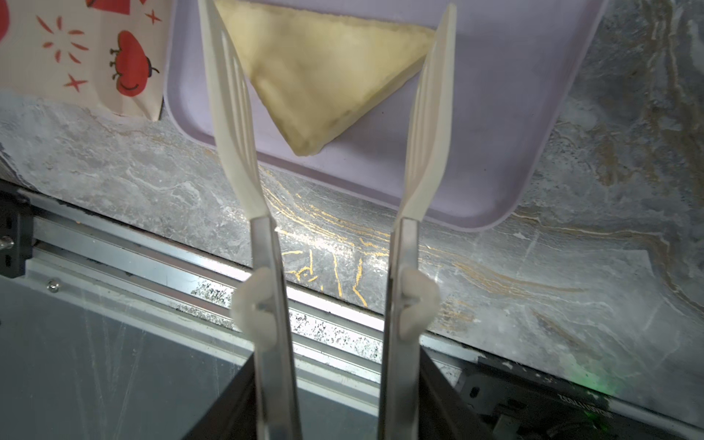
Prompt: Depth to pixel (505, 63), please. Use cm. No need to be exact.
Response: 17 cm

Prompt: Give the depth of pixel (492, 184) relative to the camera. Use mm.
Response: 184 mm

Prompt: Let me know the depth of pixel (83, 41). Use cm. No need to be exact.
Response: 14 cm

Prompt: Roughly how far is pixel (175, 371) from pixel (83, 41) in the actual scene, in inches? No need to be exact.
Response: 10 in

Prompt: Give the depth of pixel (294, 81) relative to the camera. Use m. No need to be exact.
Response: 0.14 m

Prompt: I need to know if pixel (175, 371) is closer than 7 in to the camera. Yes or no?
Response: no

